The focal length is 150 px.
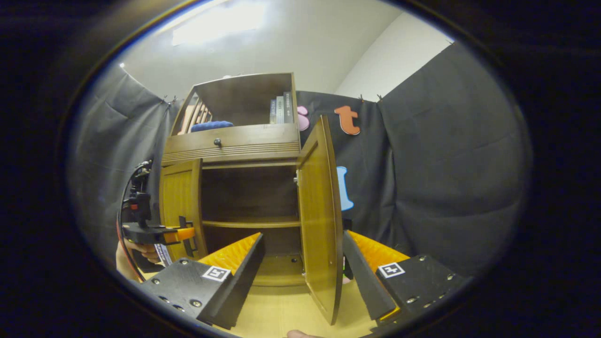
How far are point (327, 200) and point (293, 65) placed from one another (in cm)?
258.1

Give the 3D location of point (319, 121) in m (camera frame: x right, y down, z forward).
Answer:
(0.029, -0.091, 0.222)

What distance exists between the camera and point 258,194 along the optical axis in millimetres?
789

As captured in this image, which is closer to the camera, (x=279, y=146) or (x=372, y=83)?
(x=279, y=146)

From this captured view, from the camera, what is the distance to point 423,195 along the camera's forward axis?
0.67m

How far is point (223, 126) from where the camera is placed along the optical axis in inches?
19.84

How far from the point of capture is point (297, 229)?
2.558 feet

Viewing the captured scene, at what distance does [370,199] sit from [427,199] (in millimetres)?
379

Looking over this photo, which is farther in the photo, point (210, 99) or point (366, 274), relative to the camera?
point (210, 99)

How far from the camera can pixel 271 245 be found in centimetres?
73.7

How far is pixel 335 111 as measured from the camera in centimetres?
105.6

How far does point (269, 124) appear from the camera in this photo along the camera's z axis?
0.51m

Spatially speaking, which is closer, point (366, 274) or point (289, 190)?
point (366, 274)

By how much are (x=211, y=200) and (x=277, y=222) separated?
0.48 metres

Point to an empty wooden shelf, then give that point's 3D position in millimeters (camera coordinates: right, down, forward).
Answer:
[251, 223], at (-169, 194, 463)

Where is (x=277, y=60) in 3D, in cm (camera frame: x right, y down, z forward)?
(-36.5, -196.5, 167.7)

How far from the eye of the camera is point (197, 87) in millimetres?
591

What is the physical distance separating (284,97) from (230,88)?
343 mm
